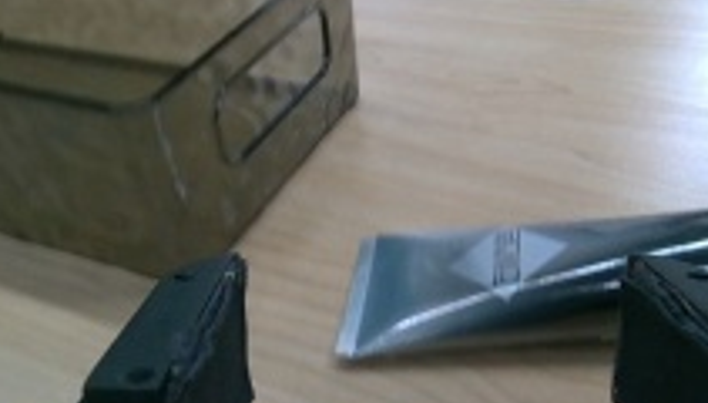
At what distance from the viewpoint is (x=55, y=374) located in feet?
0.78

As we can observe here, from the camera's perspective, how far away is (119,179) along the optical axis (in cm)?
23.8

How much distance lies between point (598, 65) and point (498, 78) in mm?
51

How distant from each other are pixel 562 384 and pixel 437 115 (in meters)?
0.16

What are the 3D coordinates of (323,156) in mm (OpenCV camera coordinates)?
(-13, -19, 325)

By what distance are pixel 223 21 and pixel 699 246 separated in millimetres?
257

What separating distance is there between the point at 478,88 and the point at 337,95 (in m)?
0.07

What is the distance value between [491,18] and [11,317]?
293 millimetres

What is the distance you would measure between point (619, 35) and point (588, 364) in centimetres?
22.8

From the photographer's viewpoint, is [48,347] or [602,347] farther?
[48,347]

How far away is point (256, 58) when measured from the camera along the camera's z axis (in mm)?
263

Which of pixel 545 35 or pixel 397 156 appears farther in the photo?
pixel 545 35

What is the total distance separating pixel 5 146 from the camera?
0.25m

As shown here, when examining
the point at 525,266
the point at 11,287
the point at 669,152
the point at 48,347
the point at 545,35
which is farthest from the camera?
the point at 545,35

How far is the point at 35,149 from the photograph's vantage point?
245 mm

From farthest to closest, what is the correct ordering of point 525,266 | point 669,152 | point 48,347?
point 669,152 > point 48,347 > point 525,266

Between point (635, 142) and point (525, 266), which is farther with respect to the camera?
point (635, 142)

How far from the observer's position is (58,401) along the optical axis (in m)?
0.23

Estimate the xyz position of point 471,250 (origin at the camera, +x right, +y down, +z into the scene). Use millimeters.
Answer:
(38, 16, 235)

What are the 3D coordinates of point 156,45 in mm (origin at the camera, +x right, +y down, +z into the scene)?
(-107, -84, 407)

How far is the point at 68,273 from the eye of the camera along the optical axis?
0.28 meters

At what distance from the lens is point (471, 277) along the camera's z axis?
0.749 ft

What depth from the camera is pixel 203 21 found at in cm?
38.4
